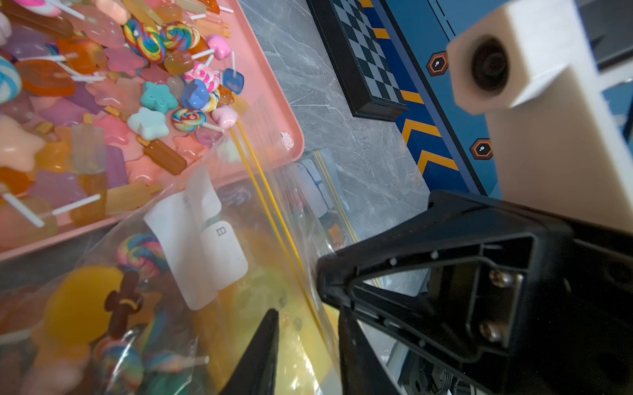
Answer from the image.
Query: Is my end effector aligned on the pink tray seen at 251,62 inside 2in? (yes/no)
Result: No
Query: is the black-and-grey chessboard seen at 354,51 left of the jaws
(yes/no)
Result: No
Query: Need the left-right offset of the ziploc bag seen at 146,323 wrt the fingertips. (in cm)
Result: 8.0cm to the left
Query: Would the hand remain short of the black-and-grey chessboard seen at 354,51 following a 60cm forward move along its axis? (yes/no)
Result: No
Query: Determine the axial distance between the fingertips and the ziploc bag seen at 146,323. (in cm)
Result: About 0.8cm
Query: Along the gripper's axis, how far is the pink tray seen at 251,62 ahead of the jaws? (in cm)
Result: About 23.4cm
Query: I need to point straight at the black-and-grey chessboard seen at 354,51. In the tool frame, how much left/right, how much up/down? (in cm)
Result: 7.7cm to the right, then 12.0cm up
